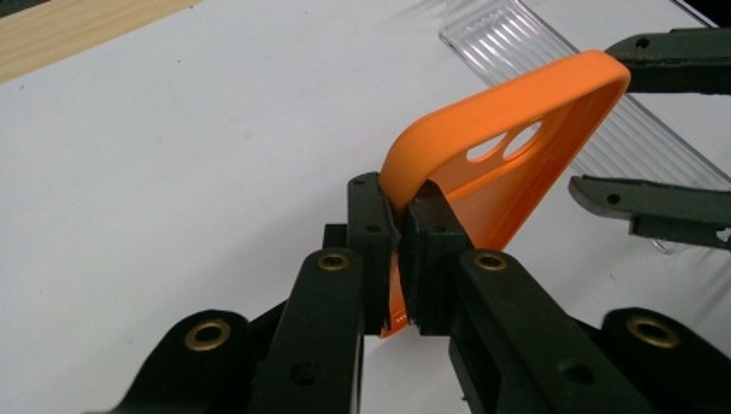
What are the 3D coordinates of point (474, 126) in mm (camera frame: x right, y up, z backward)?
(22, 16, -74)

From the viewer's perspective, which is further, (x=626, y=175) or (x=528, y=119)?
(x=626, y=175)

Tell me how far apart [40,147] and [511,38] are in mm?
382

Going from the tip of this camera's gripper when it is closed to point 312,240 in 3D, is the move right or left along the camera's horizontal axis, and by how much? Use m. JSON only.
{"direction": "left", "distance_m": 0.045}

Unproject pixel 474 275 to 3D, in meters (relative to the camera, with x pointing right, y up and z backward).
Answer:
(0.020, -0.012, -0.067)

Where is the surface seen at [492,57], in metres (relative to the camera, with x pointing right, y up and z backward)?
(0.109, 0.129, -0.320)

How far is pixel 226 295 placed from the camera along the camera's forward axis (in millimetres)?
234

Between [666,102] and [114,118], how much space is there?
44.5 cm

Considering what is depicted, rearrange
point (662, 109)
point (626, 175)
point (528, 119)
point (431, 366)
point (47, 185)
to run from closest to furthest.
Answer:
point (528, 119) → point (431, 366) → point (47, 185) → point (626, 175) → point (662, 109)

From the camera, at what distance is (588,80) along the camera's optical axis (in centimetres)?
8.1

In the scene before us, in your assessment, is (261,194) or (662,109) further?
(662,109)

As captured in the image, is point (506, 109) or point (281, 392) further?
point (506, 109)

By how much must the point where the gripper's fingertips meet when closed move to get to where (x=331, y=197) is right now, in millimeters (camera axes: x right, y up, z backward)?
(-34, 9, -153)

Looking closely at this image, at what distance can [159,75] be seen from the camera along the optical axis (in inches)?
11.59

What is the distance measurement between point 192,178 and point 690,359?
0.27 meters

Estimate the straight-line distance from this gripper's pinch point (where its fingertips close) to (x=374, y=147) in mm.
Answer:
177

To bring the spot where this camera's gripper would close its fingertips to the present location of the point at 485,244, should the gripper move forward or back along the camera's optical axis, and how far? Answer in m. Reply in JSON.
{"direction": "forward", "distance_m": 0.080}

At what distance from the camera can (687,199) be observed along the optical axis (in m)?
0.10

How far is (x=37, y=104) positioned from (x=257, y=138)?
16.7cm

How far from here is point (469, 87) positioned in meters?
0.31

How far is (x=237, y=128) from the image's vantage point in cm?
28.1

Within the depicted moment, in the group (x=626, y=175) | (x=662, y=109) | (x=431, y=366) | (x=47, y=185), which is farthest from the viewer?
(x=662, y=109)

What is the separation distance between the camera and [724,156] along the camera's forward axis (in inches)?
11.78

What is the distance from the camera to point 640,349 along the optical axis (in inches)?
2.18

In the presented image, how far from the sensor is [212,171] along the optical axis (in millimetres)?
266

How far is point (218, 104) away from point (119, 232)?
0.12 metres

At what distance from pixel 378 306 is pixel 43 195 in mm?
279
